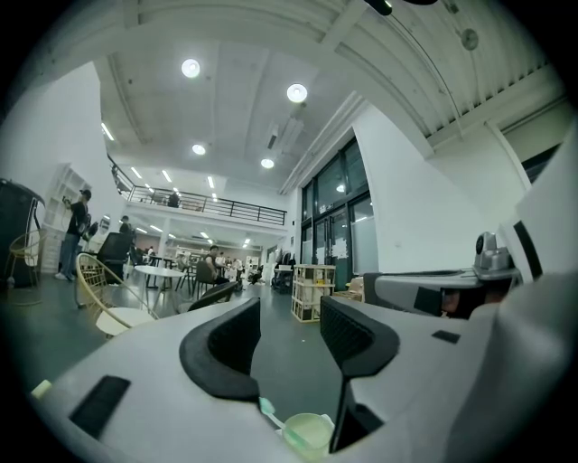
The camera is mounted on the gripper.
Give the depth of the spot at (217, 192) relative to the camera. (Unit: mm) 5951 millimetres.
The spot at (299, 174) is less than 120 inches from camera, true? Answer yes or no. No.
